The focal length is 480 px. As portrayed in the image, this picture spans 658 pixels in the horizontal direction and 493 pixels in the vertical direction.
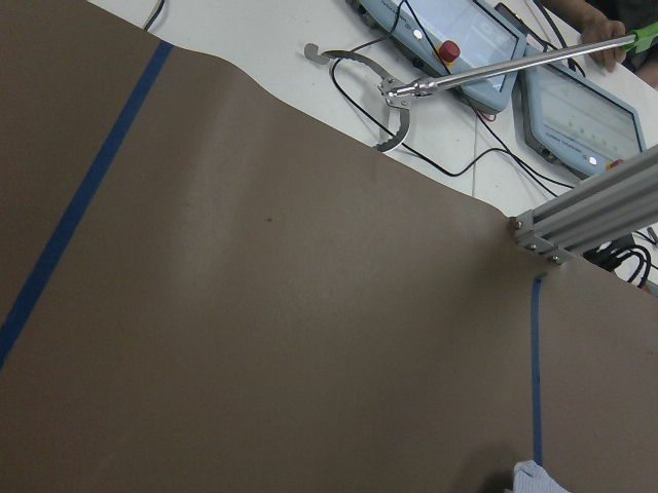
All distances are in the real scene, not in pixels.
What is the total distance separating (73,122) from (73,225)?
76mm

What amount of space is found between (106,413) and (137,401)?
0.017 meters

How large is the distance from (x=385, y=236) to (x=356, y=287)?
0.195 feet

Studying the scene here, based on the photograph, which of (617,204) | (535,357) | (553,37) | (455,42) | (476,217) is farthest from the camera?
(553,37)

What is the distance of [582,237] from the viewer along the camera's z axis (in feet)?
1.495

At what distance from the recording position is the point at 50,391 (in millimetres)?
257

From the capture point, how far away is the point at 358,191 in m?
0.417

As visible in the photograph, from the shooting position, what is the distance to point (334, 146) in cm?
42.3

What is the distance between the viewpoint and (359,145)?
17.27 inches

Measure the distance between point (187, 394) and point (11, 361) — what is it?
0.312ft

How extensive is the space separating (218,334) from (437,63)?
1.767 ft

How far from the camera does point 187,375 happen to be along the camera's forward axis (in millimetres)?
293

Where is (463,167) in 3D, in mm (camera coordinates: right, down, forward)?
(187, -114, 671)

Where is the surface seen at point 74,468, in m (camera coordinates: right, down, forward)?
(-0.133, 0.115, 0.249)

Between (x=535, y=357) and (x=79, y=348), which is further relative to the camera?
(x=535, y=357)

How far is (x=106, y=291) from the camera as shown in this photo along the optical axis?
0.950 feet

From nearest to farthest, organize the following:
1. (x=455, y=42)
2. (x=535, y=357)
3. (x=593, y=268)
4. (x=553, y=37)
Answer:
(x=535, y=357) → (x=593, y=268) → (x=455, y=42) → (x=553, y=37)

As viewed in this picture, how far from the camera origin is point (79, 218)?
0.979ft

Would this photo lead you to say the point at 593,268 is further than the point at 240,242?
Yes

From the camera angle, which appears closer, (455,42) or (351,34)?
(351,34)

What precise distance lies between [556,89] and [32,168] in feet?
2.649

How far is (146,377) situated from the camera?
0.282 metres

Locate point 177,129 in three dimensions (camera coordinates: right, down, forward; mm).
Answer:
(-113, -89, 355)
